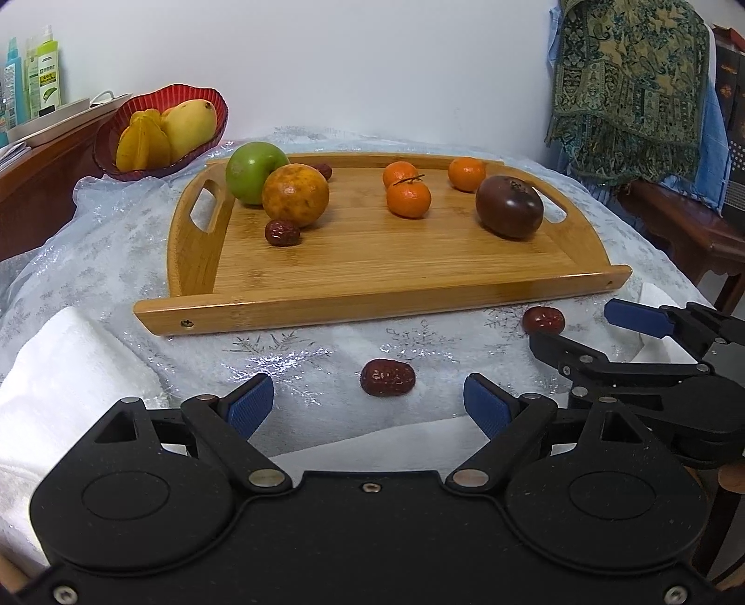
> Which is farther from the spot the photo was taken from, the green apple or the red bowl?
red bowl
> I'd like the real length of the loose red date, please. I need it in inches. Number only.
1
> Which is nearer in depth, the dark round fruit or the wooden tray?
wooden tray
